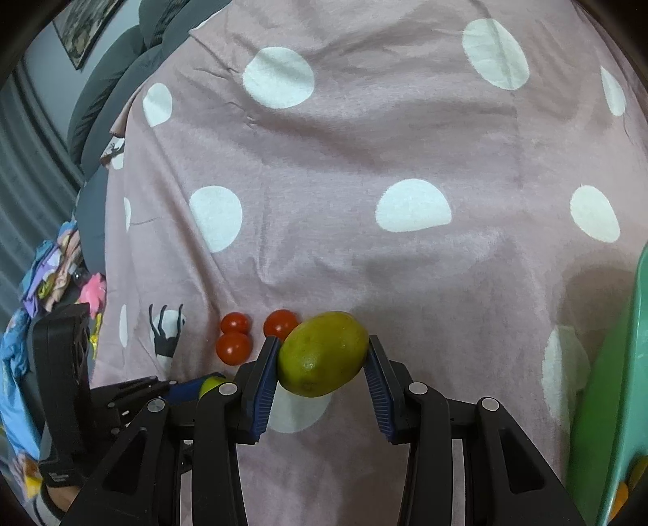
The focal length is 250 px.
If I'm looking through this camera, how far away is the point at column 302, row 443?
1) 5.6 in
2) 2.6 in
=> 1) 5.6 in
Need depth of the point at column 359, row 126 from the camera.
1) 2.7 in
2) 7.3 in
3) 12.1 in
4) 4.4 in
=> 2) 7.3 in
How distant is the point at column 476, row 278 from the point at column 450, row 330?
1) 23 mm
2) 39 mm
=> 2) 39 mm
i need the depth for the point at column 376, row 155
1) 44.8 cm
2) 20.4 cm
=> 2) 20.4 cm
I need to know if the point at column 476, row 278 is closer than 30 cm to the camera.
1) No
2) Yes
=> 2) Yes
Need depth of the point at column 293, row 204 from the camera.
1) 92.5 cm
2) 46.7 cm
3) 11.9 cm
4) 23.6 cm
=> 4) 23.6 cm
